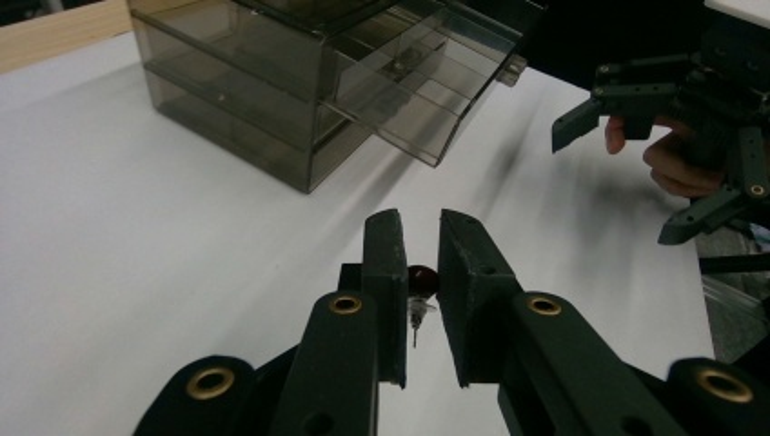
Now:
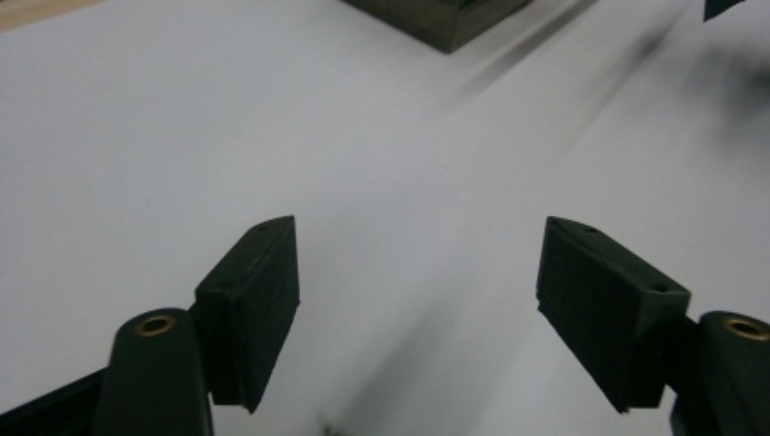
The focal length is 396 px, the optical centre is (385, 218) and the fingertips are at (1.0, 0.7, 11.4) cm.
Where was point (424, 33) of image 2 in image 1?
[277, 168]
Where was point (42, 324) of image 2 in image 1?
out of view
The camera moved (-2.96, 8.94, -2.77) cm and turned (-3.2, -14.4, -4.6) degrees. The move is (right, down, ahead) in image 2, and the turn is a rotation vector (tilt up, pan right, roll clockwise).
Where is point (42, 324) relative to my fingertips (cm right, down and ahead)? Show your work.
In image 1: out of view, so can't triangulate
Depth ≈ 15.7 cm
Right of the camera ≈ -13.8 cm
Down from the camera ≈ 4.3 cm
From the fingertips = (right, down, depth) - fingertips = (-13.8, 4.3, 15.7) - (1.0, 0.7, 11.4) = (-14.8, 3.6, 4.3) cm
Between the fingers? no
